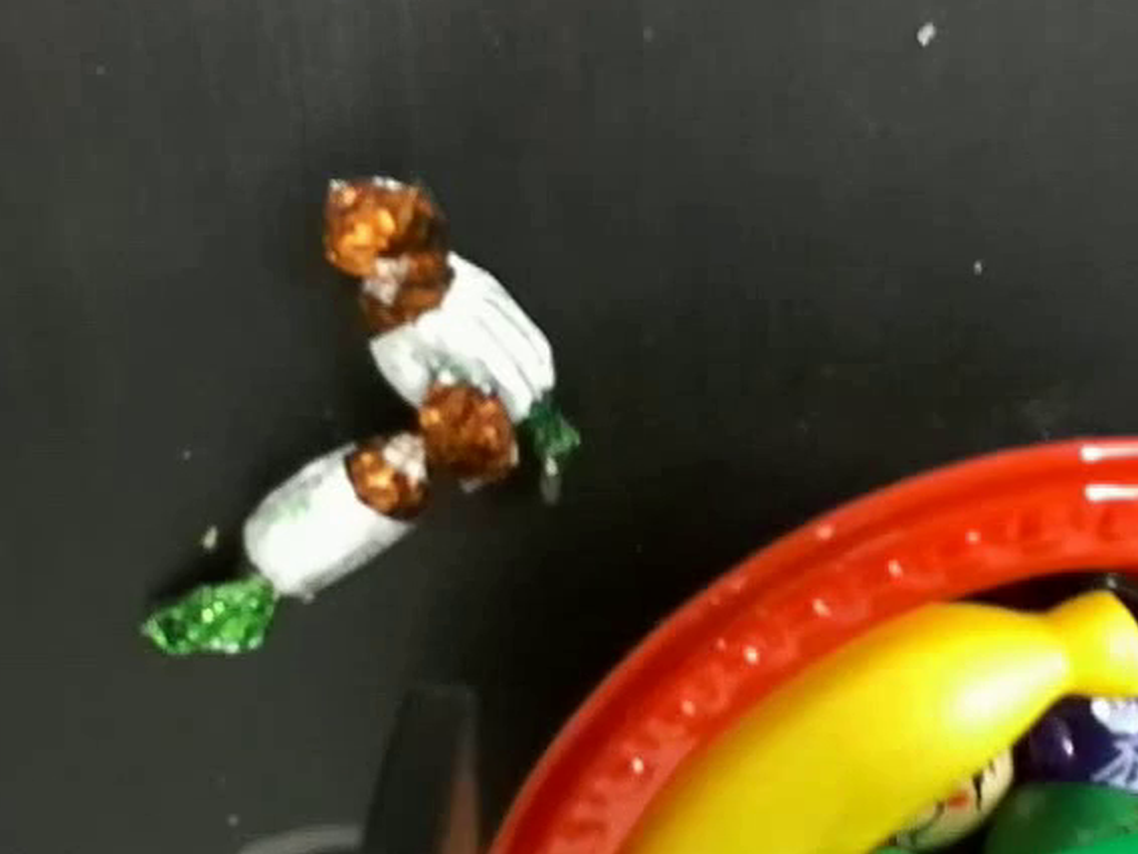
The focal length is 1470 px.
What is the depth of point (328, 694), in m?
0.243
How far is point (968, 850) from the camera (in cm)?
23.5
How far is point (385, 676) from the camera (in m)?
0.243
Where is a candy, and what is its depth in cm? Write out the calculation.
Location: (332, 515)
Endpoints: (258, 505), (322, 590)
Apparent span = sqrt((322 - 258)**2 + (590 - 505)**2) = 106 px
Physical span ~ 1.6 cm
Depth = focal length * physical span / apparent span = 1470 * 1.6 / 106 = 22.2 cm
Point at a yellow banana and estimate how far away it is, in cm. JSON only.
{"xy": [905, 710], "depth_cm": 19.9}
